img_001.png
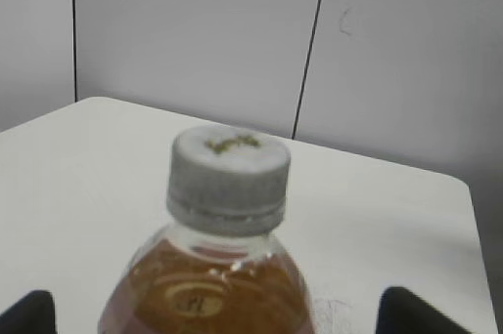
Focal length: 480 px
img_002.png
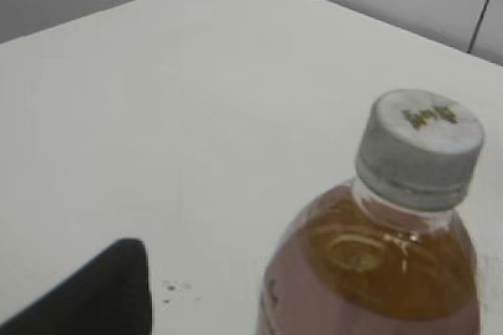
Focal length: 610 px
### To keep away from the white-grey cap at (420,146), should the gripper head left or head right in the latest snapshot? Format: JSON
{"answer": "left"}

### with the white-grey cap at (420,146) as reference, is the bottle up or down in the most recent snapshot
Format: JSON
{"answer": "down"}

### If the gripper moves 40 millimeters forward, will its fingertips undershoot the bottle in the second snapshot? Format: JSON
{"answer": false}

